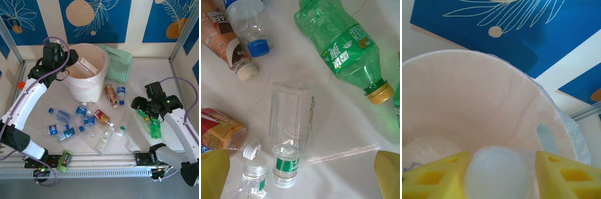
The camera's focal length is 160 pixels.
Question: Which lies at the greater depth: the bin at pixel (471, 95) or point (417, 183)?
Answer: bin at pixel (471, 95)

Question: What's the camera depth reading for the translucent bottle at pixel (496, 174) (centimeters)?
Answer: 7.5

Question: Seen from the camera, which is farther off, point (423, 52) or point (576, 156)?
Answer: point (423, 52)

Question: Looking at this photo, what's the depth of point (441, 124) (centimeters)?
Answer: 33.7

Question: Given point (473, 104) and point (433, 90), return the one farther from the camera.
Answer: point (473, 104)

Question: Depth reading at point (511, 89) (centimeters)?
Answer: 26.9

